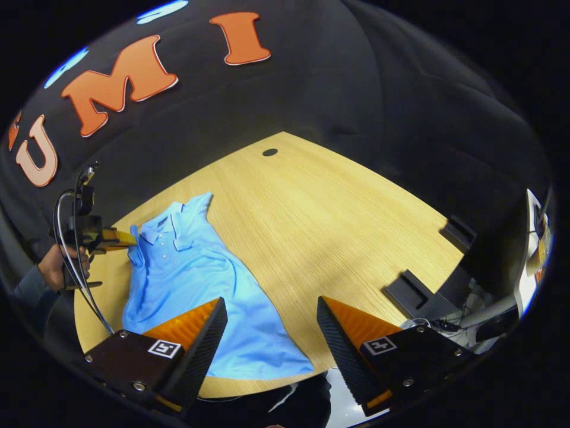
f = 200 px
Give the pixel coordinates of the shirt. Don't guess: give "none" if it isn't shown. (195, 285)
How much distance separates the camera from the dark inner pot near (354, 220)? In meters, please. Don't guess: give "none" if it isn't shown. none
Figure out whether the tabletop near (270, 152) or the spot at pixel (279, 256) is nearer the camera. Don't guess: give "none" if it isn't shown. the spot at pixel (279, 256)
